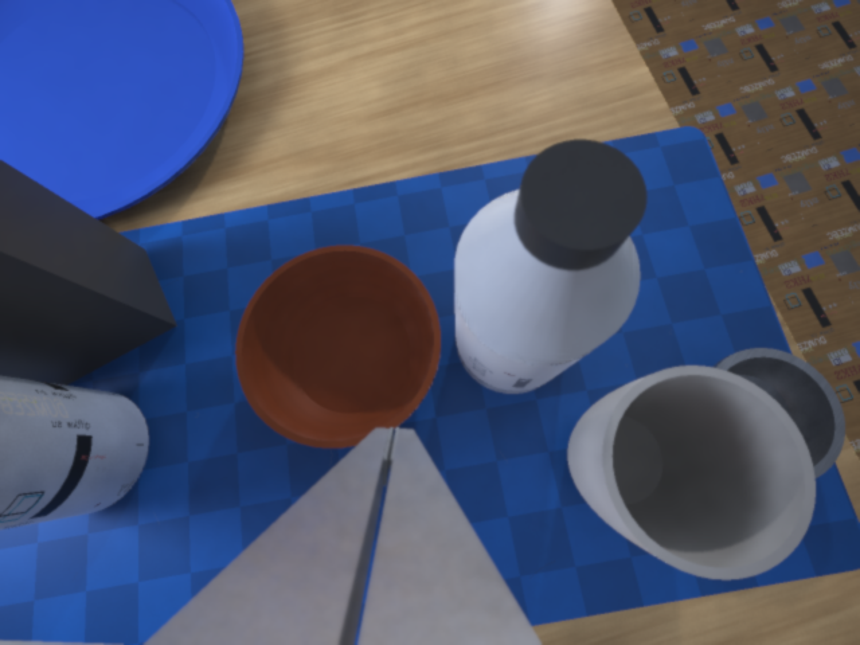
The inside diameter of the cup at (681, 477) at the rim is 62 millimeters.
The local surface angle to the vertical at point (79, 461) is 0 degrees.
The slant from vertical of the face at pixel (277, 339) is 38 degrees.
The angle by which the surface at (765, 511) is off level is 89 degrees.
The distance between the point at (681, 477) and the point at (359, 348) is 177 millimeters.
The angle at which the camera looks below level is 74 degrees.
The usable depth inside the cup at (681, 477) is 87 millimeters.
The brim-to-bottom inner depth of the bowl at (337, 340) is 32 millimeters.
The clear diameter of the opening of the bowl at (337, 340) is 98 millimeters.
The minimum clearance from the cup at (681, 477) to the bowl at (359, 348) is 70 millimeters.
